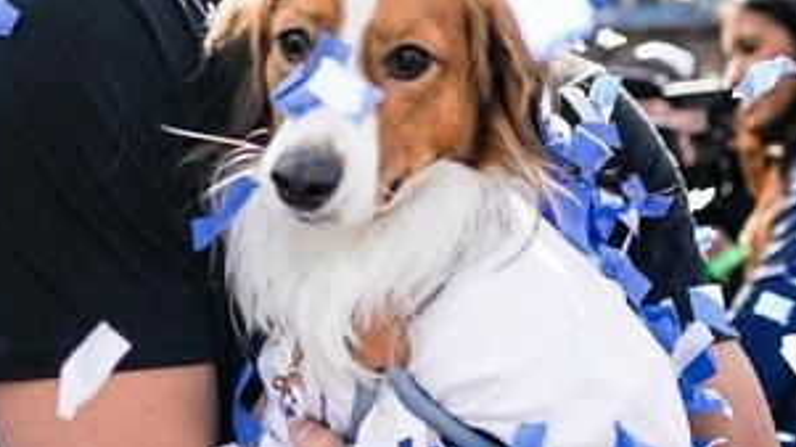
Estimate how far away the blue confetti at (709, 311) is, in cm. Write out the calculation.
Opposite edges: (700, 285), (721, 337)
Physical span ≈ 3.2 cm
Span in pixels = sqrt((721 - 700)^2 + (337 - 285)^2) = 56 px
Focal length ≈ 1170 px
Distance = focal length * physical span / span in pixels = 1170 * 3.2 / 56 = 66.9 cm
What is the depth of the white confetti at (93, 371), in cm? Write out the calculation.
Opposite edges: (122, 334), (56, 414)
Physical span ≈ 4.3 cm
Span in pixels = sqrt((122 - 56)^2 + (414 - 334)^2) = 104 px
Distance = focal length * physical span / span in pixels = 1170 * 4.3 / 104 = 48.4 cm
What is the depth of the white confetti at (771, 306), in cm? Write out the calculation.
Opposite edges: (757, 299), (791, 313)
Physical span ≈ 3.4 cm
Span in pixels = sqrt((791 - 757)^2 + (313 - 299)^2) = 37 px
Distance = focal length * physical span / span in pixels = 1170 * 3.4 / 37 = 107.5 cm
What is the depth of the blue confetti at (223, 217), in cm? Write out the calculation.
Opposite edges: (252, 176), (193, 248)
Physical span ≈ 4.2 cm
Span in pixels = sqrt((252 - 193)^2 + (248 - 176)^2) = 93 px
Distance = focal length * physical span / span in pixels = 1170 * 4.2 / 93 = 52.8 cm
